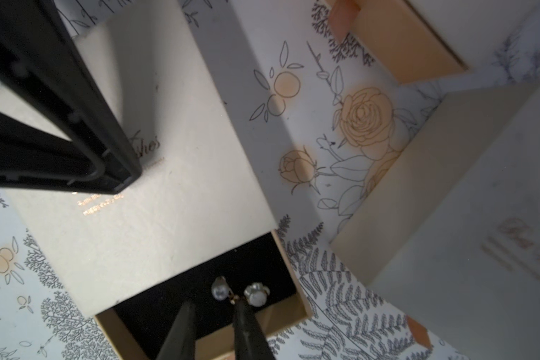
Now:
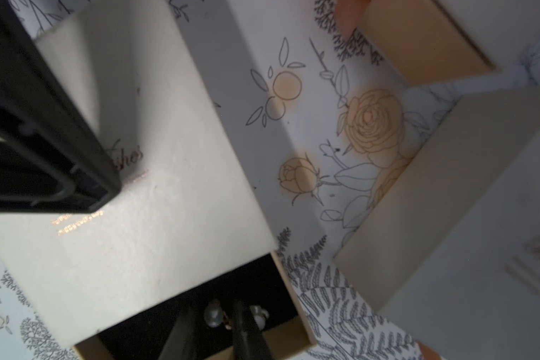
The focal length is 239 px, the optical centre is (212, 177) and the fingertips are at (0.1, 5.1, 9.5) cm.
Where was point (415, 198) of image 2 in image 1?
[403, 186]
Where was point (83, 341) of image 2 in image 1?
[103, 311]
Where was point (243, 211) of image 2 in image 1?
[247, 194]
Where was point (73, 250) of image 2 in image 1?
[98, 228]
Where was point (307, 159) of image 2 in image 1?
[305, 152]
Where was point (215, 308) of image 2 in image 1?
[221, 284]
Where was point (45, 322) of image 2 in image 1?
[68, 296]
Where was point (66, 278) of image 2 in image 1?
[90, 254]
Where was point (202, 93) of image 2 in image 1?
[212, 91]
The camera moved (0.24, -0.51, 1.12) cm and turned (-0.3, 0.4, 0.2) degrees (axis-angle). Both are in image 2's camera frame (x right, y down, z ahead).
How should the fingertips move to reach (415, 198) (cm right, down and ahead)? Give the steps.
Match in image 1: (403, 186)
Lens distortion: small
Without the rotation = (403, 186) rotated by (0.3, -0.4, -0.2) degrees = (400, 184)
Disparity in x = 400 - 415 = -15 px
Pixels from centre = 400 - 212 = 188 px
Depth = (focal length * move right - pixels from centre * move ahead) / disparity = (239 * 0.24 - 188 * 1.12) / (-15) = (57.36 - 210.56) / (-15) = -153.2 / (-15) = 10.2 cm
Right of the camera = (x - centre x) * depth / focal length = (415 - 212) * 10.2 / 239 = 8.7 cm
Down from the camera = (y - centre y) * depth / focal length = (198 - 177) * 10.2 / 239 = 0.9 cm
Offset = (right, down, depth) - fingertips = (8.7, 0.9, 10.2) - (0.1, 5.1, 9.5) = (8.6, -4.2, 0.7) cm
Between the fingers? no
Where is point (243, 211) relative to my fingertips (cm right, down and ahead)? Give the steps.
Match in image 1: (247, 194)
Lens distortion: small
Without the rotation = (247, 194) rotated by (0.3, -0.4, -0.2) degrees = (245, 193)
Disparity in y = 193 - 211 = -18 px
Pixels from centre = 193 - 177 = 16 px
Depth = (focal length * move down - pixels from centre * move ahead) / disparity = (239 * (-0.51) - 16 * 1.12) / (-18) = (-121.89 - 17.92) / (-18) = -139.81 / (-18) = 7.8 cm
Right of the camera = (x - centre x) * depth / focal length = (243 - 212) * 7.8 / 239 = 1.0 cm
Down from the camera = (y - centre y) * depth / focal length = (211 - 177) * 7.8 / 239 = 1.1 cm
Offset = (right, down, depth) - fingertips = (1.0, 1.1, 7.8) - (0.1, 5.1, 9.5) = (0.9, -4.0, -1.7) cm
Between the fingers? no
